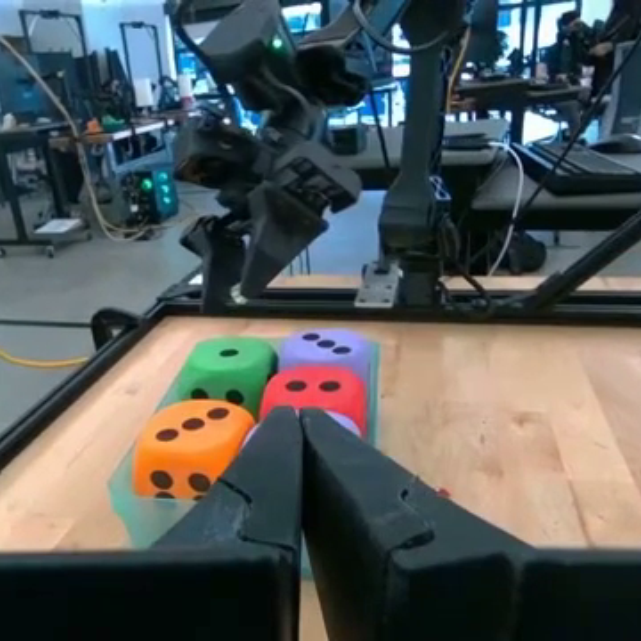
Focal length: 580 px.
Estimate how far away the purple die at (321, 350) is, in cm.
54.2
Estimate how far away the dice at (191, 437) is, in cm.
44.1
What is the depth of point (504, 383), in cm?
59.2
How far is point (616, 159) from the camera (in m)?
1.094
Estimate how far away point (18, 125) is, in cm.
457.1
